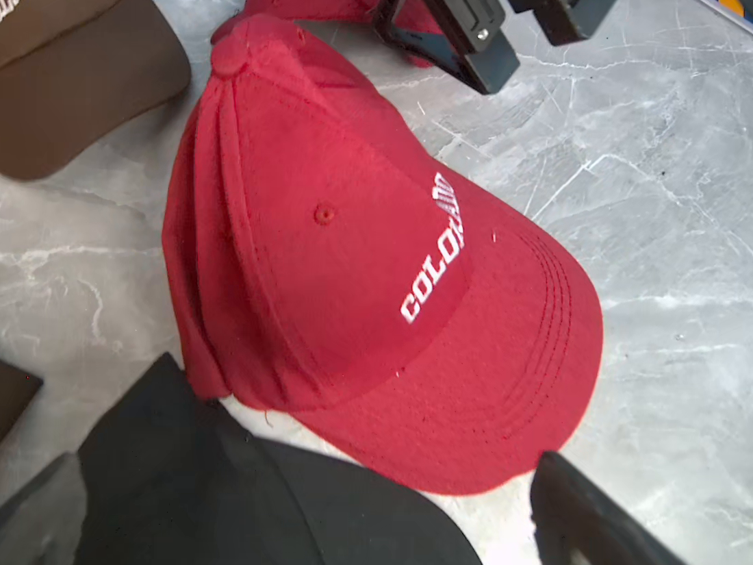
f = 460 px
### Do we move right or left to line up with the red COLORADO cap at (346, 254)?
Easy: right.

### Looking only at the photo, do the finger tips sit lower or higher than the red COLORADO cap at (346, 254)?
In the photo, the finger tips appear lower than the red COLORADO cap at (346, 254).

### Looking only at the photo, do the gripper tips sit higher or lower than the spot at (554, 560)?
The gripper tips are higher in the photo.

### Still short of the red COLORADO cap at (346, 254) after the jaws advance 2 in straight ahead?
yes

